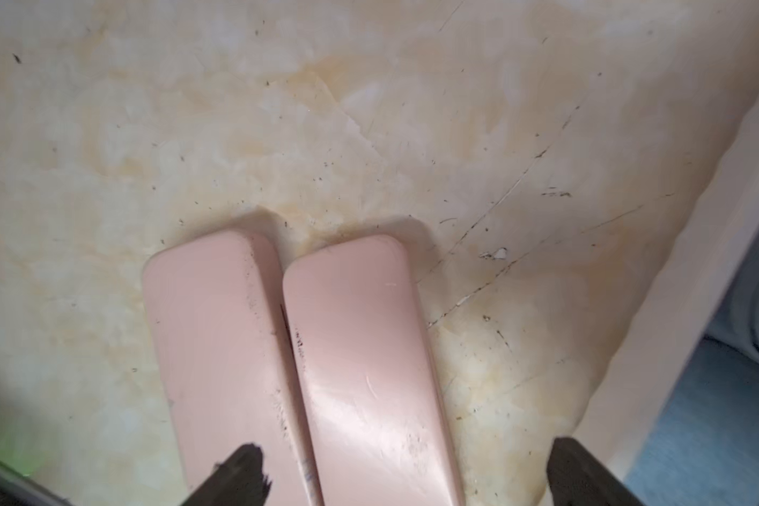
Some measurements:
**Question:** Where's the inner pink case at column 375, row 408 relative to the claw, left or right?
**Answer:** Left

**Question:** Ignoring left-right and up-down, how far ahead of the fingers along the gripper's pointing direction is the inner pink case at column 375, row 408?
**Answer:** About 0.073 metres

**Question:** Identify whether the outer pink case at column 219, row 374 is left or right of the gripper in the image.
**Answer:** Left

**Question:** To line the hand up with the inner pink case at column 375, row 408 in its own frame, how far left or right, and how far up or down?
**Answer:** Left 0.014 metres, down 0.053 metres

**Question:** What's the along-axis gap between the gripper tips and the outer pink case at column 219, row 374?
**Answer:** About 0.085 metres

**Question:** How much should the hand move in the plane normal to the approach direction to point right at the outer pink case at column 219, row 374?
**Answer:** Left 0.098 metres, down 0.045 metres

